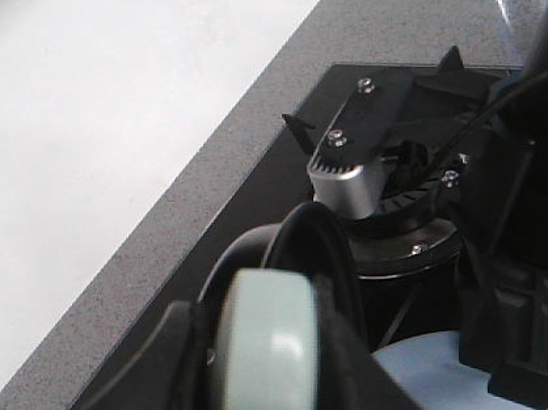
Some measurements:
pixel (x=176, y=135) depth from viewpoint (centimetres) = 69.6
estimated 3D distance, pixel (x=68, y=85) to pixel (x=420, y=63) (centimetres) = 34.3
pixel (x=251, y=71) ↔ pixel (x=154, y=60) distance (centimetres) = 14.1
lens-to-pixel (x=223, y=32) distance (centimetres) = 71.3
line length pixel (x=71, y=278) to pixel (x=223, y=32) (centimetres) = 31.2
